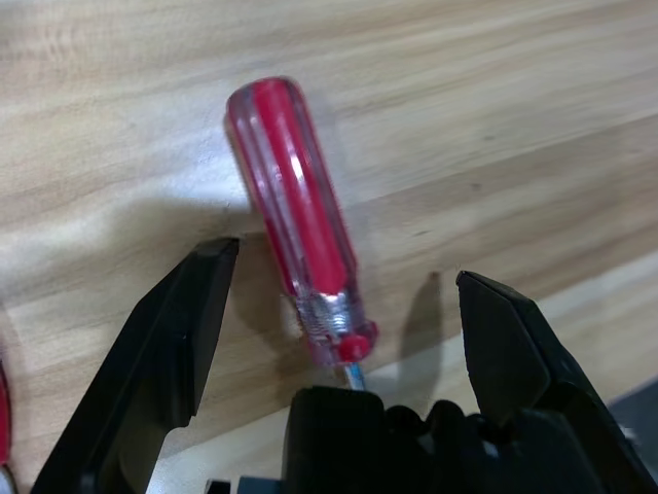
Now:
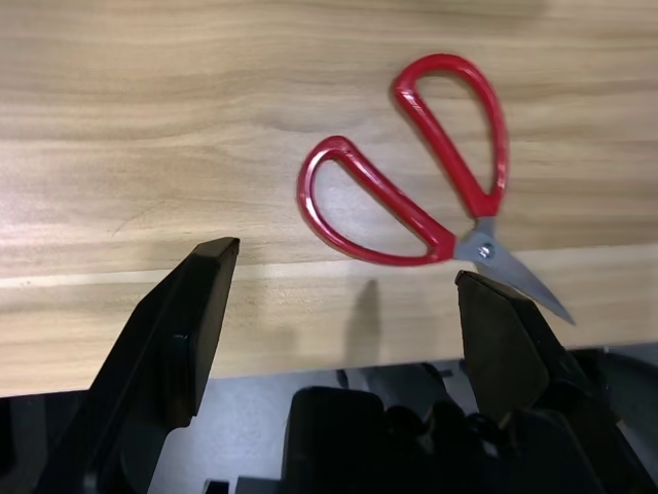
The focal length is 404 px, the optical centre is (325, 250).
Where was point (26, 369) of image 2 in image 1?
out of view
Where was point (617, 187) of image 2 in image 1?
[230, 379]
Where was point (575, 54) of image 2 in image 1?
[96, 185]
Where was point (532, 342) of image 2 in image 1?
on the gripper
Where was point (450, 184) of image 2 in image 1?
out of view
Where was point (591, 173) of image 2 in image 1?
hidden
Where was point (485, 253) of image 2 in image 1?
out of view
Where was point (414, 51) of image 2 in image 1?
out of view
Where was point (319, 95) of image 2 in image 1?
out of view
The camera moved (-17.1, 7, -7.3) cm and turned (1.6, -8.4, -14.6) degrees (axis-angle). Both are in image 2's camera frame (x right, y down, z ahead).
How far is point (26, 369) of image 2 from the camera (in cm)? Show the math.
Match in image 1: out of view, so can't triangulate
Depth ≈ 18.6 cm
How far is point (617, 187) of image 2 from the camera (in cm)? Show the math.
Match in image 1: (230, 379)
Lens distortion: small
With the camera's turn undone = (230, 379) rotated by (-1.6, 8.4, 14.6) degrees = (260, 367)
Disparity in x = 260 - 617 = -357 px
Pixels from centre = 260 - 325 = -65 px
Depth = (focal length · move right - pixels from centre · move ahead) / disparity = (404 · (-17.1) - (-65) · (-7.3)) / (-357) = (-6908.4 - 474.5) / (-357) = -7382.9 / (-357) = 20.7 cm
